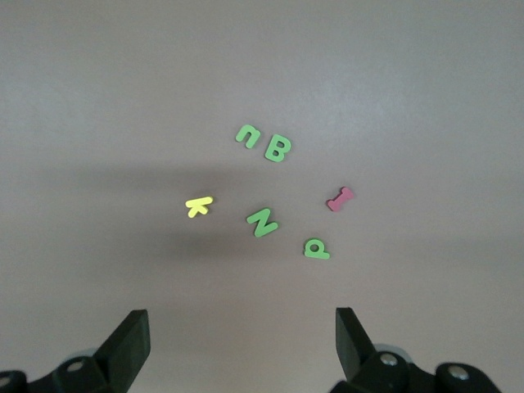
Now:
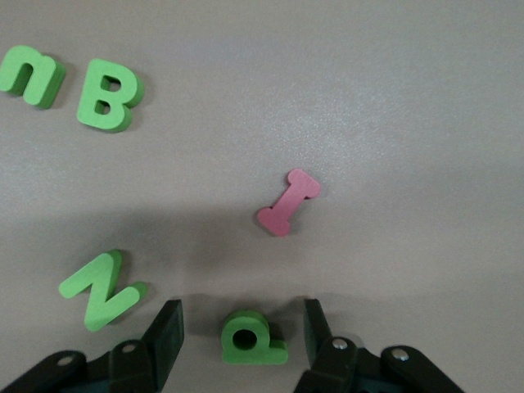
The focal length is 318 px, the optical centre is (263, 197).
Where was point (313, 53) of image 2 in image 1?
[360, 142]
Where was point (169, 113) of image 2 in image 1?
[299, 157]
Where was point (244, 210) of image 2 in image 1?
[322, 199]
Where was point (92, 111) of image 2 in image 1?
[271, 154]
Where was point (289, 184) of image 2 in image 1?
[341, 192]
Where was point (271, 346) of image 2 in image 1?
[324, 251]
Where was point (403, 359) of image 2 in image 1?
on the gripper
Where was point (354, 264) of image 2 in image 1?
[361, 226]
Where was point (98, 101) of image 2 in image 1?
[274, 150]
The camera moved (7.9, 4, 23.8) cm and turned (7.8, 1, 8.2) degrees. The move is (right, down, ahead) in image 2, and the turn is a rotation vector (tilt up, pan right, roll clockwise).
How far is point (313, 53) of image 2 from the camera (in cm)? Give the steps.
Same point in image 1: (360, 142)
Lens distortion: small
With the camera's turn undone = (360, 142) rotated by (-7.8, -1, -8.2) degrees = (347, 173)
Shift in y = 173 - 53 = 120 px
Pixels from centre = 173 - 197 = -24 px
Depth = (focal length * move down - pixels from centre * move ahead) / shift = (318 * 4 - (-24) * 23.8) / 120 = (1272 - (-571.2)) / 120 = 1843.2 / 120 = 15.4 cm
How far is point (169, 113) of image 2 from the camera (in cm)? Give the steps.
Same point in image 1: (299, 157)
Lens distortion: small
With the camera's turn undone = (299, 157) rotated by (-7.8, -1, -8.2) degrees = (290, 196)
Shift in x = 290 - 169 = 121 px
Pixels from centre = 290 - 263 = 27 px
Depth = (focal length * move right - pixels from centre * move ahead) / shift = (318 * 7.9 - 27 * 23.8) / 121 = (2512.2 - 642.6) / 121 = 1869.6 / 121 = 15.5 cm
